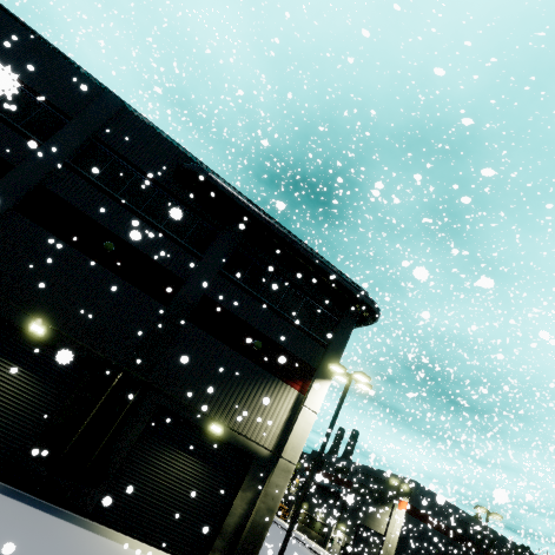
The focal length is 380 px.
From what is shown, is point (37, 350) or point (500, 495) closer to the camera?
point (500, 495)

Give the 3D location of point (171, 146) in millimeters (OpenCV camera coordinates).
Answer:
(-5177, -6504, 19062)

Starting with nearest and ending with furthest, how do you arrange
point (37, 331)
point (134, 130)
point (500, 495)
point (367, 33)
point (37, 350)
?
point (500, 495)
point (367, 33)
point (37, 350)
point (37, 331)
point (134, 130)

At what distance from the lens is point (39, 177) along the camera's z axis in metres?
16.0

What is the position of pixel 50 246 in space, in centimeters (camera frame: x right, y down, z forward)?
(-904, -124, 1581)

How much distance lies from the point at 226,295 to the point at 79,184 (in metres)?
7.96

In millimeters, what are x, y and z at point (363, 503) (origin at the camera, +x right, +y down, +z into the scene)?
(11095, 28663, 47522)

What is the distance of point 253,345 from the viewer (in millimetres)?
18405

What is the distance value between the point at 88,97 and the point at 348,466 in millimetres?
53555

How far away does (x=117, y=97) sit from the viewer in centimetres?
1823

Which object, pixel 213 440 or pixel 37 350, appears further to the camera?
pixel 213 440

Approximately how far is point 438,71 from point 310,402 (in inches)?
681

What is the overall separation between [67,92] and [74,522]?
56.6ft

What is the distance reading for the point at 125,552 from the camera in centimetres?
1291

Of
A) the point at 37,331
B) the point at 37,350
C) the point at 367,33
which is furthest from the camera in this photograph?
the point at 37,331

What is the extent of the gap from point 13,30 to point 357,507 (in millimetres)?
55178

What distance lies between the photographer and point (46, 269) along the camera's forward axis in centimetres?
1558

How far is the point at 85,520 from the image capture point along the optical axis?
13966 mm

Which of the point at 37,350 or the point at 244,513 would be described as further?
the point at 244,513

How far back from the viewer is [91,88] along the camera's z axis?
1802 centimetres

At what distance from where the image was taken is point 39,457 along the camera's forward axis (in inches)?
557

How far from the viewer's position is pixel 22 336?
1506 cm

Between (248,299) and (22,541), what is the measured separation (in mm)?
11558
